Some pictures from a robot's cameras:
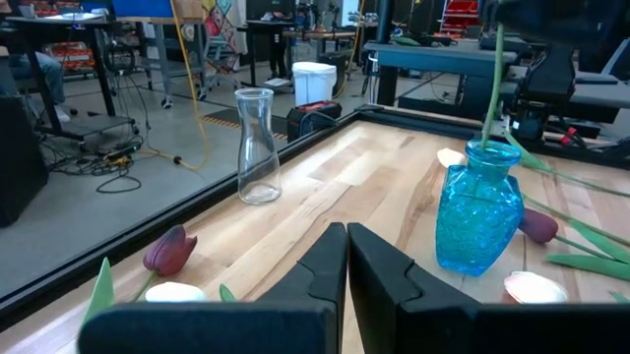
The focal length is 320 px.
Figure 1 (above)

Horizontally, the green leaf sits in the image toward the right.
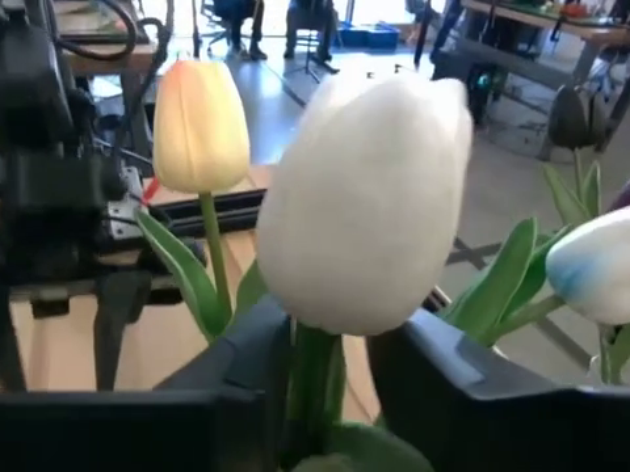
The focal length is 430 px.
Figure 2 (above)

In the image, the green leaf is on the left.
